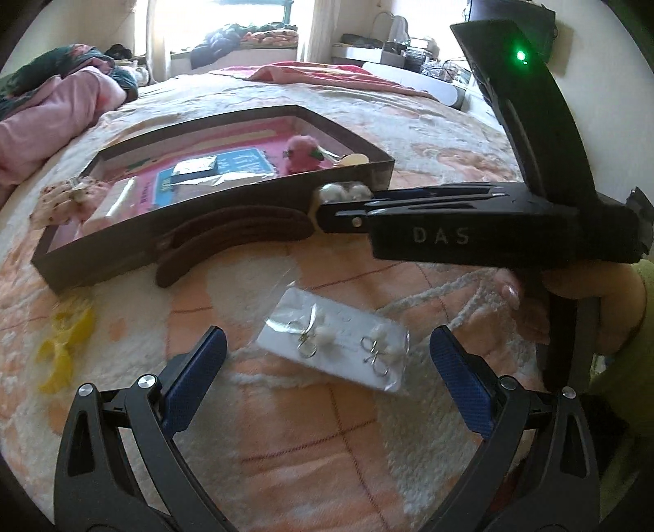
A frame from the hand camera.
[request] From the camera's point of view, which is nearer: the brown banana clip at <229, 233> or the white earring card at <335, 348>?
[reply] the white earring card
[request] Check whether the distance from the camera to the pearl clip at <348, 192> exceeds 30 cm. Return a boolean.
[reply] false
[request] Who is nearer to the camera, the box at <123, 254> or pixel <421, 101>?
[reply] the box at <123, 254>
[request] Is pixel <258, 320> located more distant from the camera compared to pixel <373, 240>? Return a boolean.
[reply] true
[request] Say the depth of pixel <135, 414>. No need to be exact.
[reply] around 5 cm
